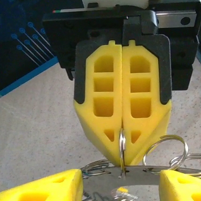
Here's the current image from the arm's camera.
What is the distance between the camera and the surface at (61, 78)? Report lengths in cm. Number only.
64.7
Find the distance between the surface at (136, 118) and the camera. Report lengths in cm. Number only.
10.1
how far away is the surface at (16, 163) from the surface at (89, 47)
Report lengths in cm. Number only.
49.9
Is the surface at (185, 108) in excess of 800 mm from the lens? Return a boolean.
false
